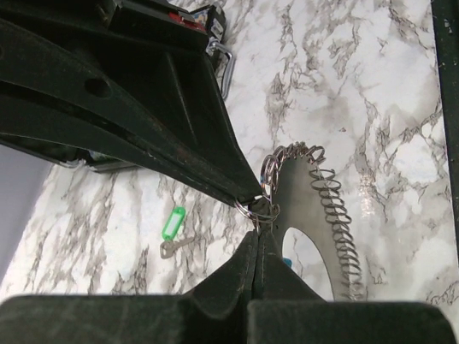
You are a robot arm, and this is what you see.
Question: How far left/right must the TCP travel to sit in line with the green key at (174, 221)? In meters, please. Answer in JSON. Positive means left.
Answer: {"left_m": 0.129}

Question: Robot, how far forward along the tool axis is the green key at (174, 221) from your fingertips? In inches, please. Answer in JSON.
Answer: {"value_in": 7.3}

